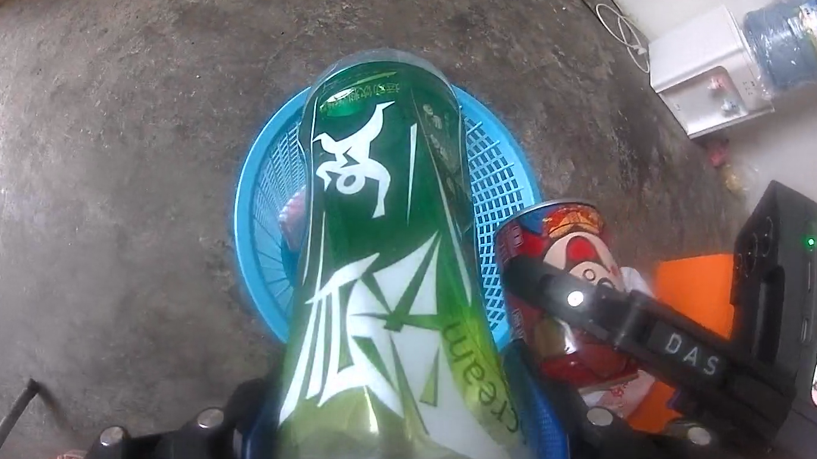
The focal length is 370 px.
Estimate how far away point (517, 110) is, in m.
0.59
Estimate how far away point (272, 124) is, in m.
0.23
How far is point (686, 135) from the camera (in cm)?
89.0
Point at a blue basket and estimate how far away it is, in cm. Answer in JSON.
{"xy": [274, 171], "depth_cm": 23.6}
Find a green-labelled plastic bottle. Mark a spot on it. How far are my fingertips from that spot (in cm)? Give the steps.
Where the fingertips would meet: pixel (406, 352), depth ≈ 13.1 cm
Green-labelled plastic bottle: pixel (403, 458), depth ≈ 6.7 cm
Forward = object depth - fingertip depth = 6.7 - 13.1 = -6.4 cm
Right of the fingertips ≈ 0.0 cm
Down from the fingertips ≈ 0.7 cm
Distance = √(forward² + right² + down²) = √((-6.4)² + 0.0² + 0.7²) = 6.4 cm
